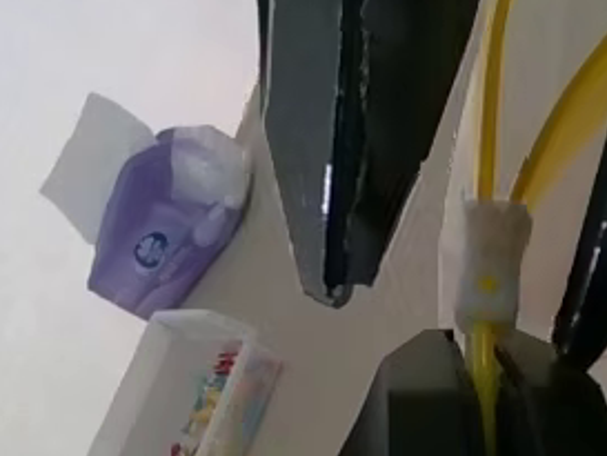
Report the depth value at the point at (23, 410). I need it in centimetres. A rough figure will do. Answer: I'd say 81 cm.
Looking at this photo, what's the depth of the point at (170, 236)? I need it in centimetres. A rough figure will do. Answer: 62 cm.
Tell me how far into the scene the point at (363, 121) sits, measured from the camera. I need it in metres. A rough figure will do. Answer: It's 0.08 m away.
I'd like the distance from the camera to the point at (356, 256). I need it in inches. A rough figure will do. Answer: Roughly 3 in.
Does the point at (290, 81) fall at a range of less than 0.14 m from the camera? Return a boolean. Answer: true
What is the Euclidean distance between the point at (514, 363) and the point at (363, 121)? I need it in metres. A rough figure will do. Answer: Somewhere around 0.03 m.
